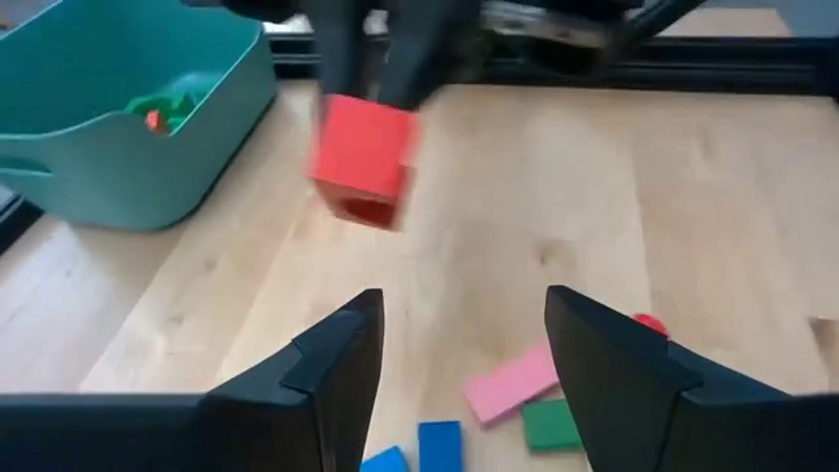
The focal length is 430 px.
### To make the red block at column 359, row 169's bounding box enclose the pink bar as well, do you extend it on the left or right side?
Right

### Which would be the incorrect pick if the instruction was 'take the one on the left in this view', the pink bar or the red block at column 359, row 169?
The pink bar

### If the photo were a map with north at the top, would the red block at column 359, row 169 be south of the pink bar?
No

### Of the statements the pink bar is nearer or the red block at column 359, row 169 is nearer, regarding closeness to the lens, which one holds?
The red block is nearer

